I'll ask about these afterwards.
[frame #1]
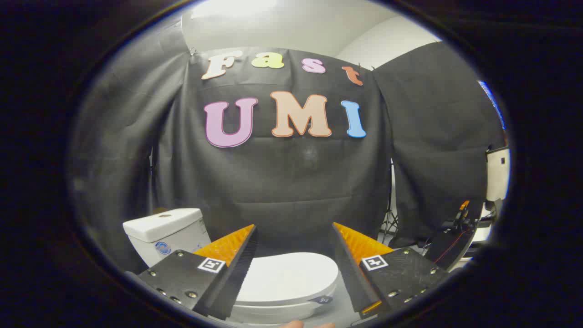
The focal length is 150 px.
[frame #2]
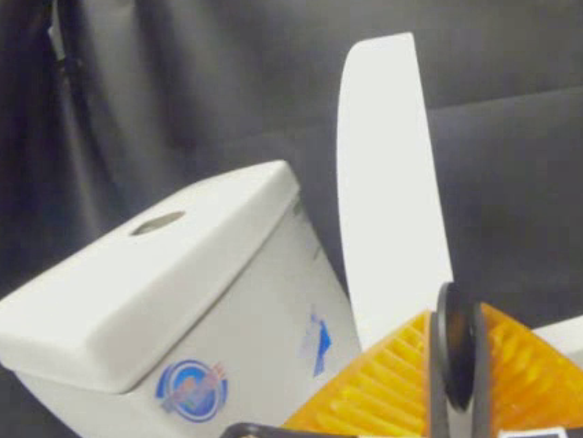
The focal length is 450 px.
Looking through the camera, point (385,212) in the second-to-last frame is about 93 cm away.
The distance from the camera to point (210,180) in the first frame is 69 cm.
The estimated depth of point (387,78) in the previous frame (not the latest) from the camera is 89 cm.
